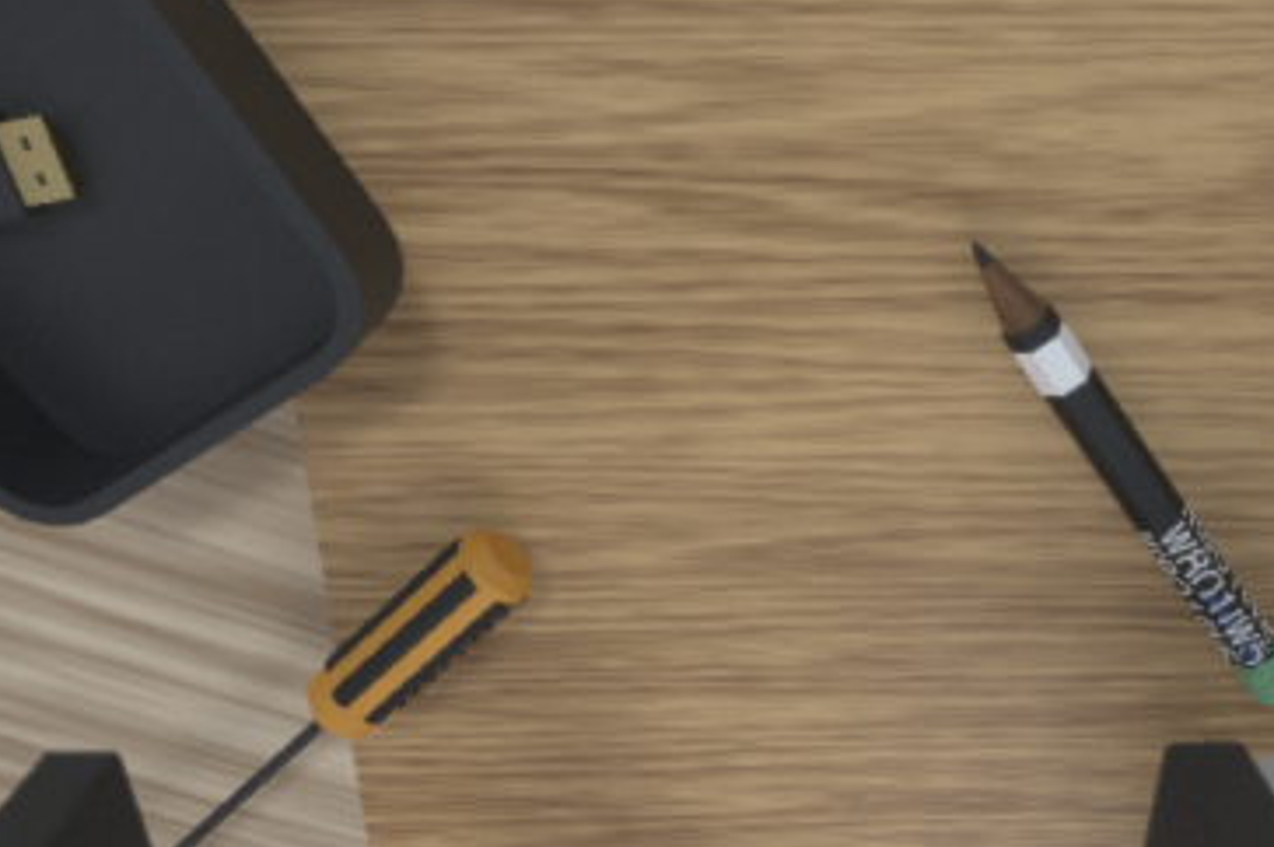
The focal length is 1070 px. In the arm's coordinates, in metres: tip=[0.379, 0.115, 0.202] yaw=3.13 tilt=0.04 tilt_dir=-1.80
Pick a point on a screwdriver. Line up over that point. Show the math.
Screwdriver: at (397, 652)
Spot straight below the gripper: (684, 411)
Gap right in the image ≈ -0.058 m
Gap up in the image ≈ -0.044 m
Image right, in the arm's axes = (cos(yaw), sin(yaw)) = (cos(3.13), sin(3.13)) = (-1.000, 0.012)
Image up, in the arm's axes = (-sin(yaw), cos(yaw)) = (-0.012, -1.000)
Move = gap right * image right + gap up * image up = -0.058 * (-1.000, 0.012) + (-0.044) * (-0.012, -1.000) = (0.059, 0.043) m
New position = tip + move = (0.379, 0.115) + (0.059, 0.043) = (0.438, 0.158) m
Distance to move = sqrt(0.059^2 + 0.043^2) = 0.073 m
Lined up already (within 0.02 m)? 0.073 >= 0.02, so no
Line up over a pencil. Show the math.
Pencil: at (1139, 481)
Spot straight below the gripper: (684, 411)
Gap right in the image ≈ 0.088 m
Gap up in the image ≈ -0.012 m
Image right, in the arm's axes = (cos(yaw), sin(yaw)) = (cos(3.13), sin(3.13)) = (-1.000, 0.012)
Image up, in the arm's axes = (-sin(yaw), cos(yaw)) = (-0.012, -1.000)
Move = gap right * image right + gap up * image up = 0.088 * (-1.000, 0.012) + (-0.012) * (-0.012, -1.000) = (-0.088, 0.013) m
New position = tip + move = (0.379, 0.115) + (-0.088, 0.013) = (0.291, 0.128) m
Distance to move = sqrt((-0.088)^2 + 0.013^2) = 0.089 m
Lined up already (within 0.02 m)? 0.089 >= 0.02, so no
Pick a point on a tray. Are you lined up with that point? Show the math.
Tray: at (19, 26)
Spot straight below the gripper: (684, 411)
Gap right in the image ≈ -0.111 m
Gap up in the image ≈ 0.074 m
Image right, in the arm's axes = (cos(yaw), sin(yaw)) = (cos(3.13), sin(3.13)) = (-1.000, 0.012)
Image up, in the arm's axes = (-sin(yaw), cos(yaw)) = (-0.012, -1.000)
Move = gap right * image right + gap up * image up = -0.111 * (-1.000, 0.012) + 0.074 * (-0.012, -1.000) = (0.110, -0.075) m
New position = tip + move = (0.379, 0.115) + (0.110, -0.075) = (0.489, 0.040) m
Distance to move = sqrt(0.110^2 + (-0.075)^2) = 0.133 m
Lined up (within 0.02 m)? 0.133 >= 0.02, so no
